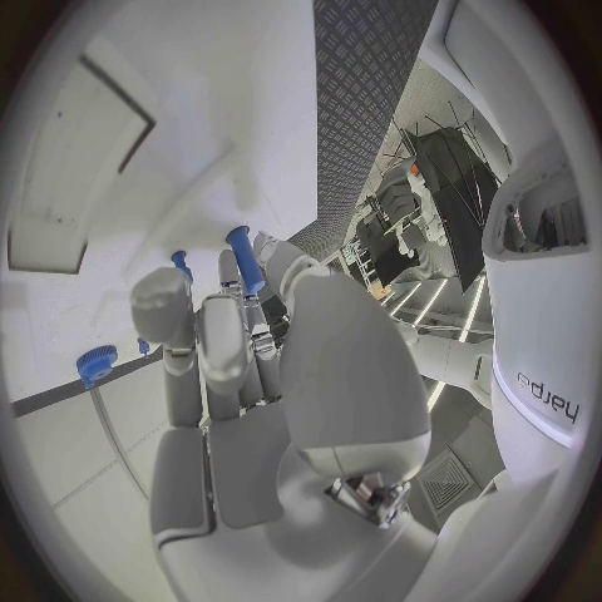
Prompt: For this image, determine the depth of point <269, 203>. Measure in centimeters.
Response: 13.4

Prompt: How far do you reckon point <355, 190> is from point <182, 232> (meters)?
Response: 0.216

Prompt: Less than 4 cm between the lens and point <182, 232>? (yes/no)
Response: No.

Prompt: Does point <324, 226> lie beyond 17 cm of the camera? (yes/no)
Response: Yes.

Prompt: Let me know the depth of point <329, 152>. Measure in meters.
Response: 0.118

